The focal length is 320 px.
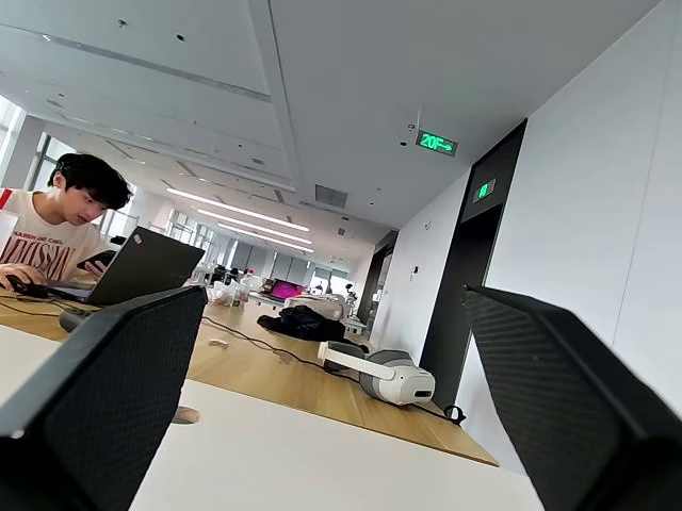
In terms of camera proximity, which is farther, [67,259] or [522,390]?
[67,259]

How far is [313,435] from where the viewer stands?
42.7cm

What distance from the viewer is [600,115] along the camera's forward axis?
1.550 m

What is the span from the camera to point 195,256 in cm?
108.1

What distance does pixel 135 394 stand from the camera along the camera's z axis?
6.6 centimetres

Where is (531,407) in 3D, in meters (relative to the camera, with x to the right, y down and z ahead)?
(0.039, 0.027, 0.066)

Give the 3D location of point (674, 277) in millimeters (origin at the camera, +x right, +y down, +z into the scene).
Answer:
(1048, 7, 997)

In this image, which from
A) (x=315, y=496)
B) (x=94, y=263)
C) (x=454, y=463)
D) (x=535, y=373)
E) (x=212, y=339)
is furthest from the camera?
(x=94, y=263)

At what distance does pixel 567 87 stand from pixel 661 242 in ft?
4.351

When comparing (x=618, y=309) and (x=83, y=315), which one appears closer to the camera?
(x=83, y=315)

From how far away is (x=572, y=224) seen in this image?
1520 mm

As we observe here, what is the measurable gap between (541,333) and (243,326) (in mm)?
1121

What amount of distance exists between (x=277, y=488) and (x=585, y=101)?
223.7 cm

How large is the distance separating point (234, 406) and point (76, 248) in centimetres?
102.3

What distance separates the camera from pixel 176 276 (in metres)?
1.063

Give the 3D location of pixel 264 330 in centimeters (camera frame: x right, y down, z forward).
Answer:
(-26.2, 19.8, 115.2)

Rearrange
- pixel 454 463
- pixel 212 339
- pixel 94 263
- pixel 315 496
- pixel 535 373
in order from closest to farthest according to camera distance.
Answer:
pixel 535 373 < pixel 315 496 < pixel 454 463 < pixel 212 339 < pixel 94 263

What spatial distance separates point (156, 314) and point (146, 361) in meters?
0.010

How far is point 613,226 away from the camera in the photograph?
1.288 metres

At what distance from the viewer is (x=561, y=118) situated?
1.878 metres

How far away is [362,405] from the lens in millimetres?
618

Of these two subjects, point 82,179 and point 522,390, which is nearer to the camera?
point 522,390

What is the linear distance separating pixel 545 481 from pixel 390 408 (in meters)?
0.635
